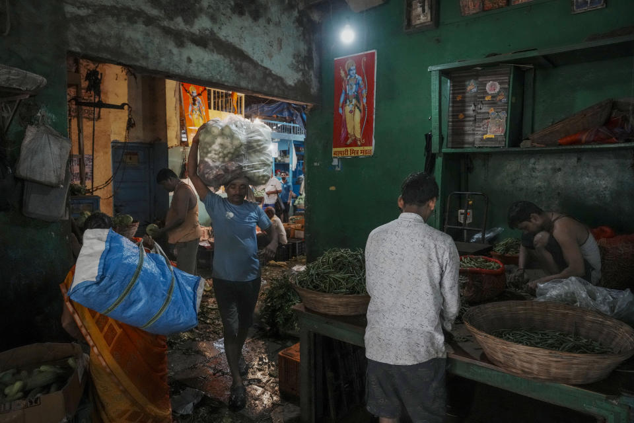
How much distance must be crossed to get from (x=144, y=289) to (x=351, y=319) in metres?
1.47

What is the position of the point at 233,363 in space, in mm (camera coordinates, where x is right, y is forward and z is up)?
(-800, 3844, -1458)

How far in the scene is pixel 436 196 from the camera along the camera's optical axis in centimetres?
256

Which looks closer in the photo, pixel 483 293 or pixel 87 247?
pixel 87 247

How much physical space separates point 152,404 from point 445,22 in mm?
5643

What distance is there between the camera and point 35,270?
384 cm

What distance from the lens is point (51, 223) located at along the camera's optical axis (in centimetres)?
390

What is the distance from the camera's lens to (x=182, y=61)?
4852 millimetres

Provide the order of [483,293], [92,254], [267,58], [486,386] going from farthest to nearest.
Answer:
[267,58] → [486,386] → [483,293] → [92,254]

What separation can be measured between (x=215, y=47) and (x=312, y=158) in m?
2.60

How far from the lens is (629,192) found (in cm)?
457

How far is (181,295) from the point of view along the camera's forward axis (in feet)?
9.62

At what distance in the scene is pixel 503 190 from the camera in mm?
5484

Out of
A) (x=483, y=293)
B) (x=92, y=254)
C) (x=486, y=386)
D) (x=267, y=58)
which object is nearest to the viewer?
(x=92, y=254)

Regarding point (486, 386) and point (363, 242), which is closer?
point (486, 386)

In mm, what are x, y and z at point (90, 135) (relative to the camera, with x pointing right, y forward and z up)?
(-5460, 9688, 1841)

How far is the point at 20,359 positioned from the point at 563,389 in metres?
3.55

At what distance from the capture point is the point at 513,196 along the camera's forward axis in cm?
540

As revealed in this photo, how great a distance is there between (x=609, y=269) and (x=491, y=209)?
1722mm

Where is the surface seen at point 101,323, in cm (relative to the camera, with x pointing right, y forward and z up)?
(-149, 277, -77)

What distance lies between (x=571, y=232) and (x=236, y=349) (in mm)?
3410

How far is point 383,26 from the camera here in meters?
6.09
